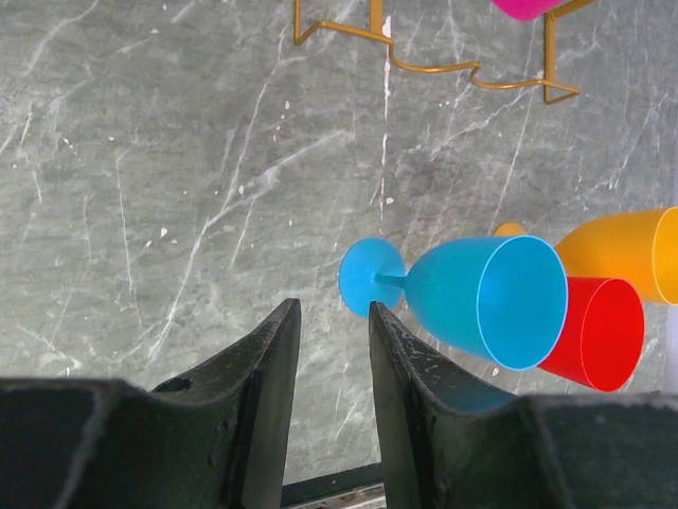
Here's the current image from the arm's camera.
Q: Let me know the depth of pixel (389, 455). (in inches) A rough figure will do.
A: 4
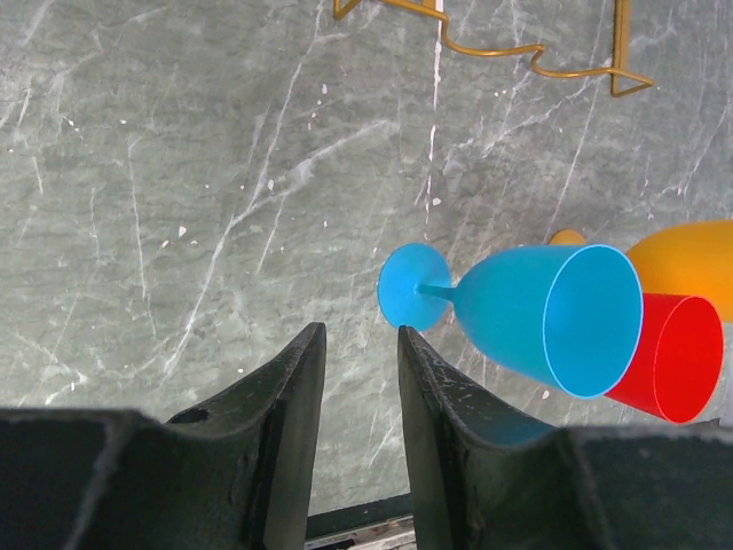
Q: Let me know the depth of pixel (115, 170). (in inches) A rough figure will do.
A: 10
